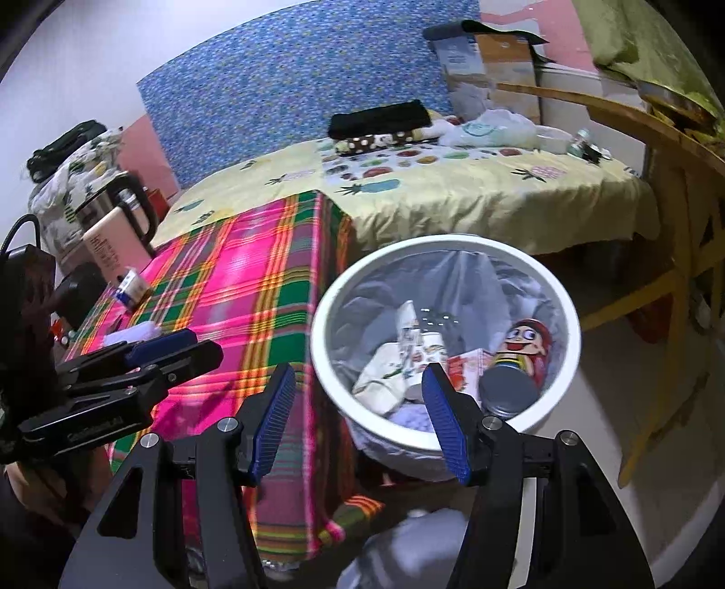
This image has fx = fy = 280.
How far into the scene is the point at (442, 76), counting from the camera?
about 105.8 centimeters
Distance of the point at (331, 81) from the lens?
about 108.1 centimeters
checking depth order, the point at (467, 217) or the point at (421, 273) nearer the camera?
the point at (421, 273)
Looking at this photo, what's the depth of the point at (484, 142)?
about 80.3 centimeters
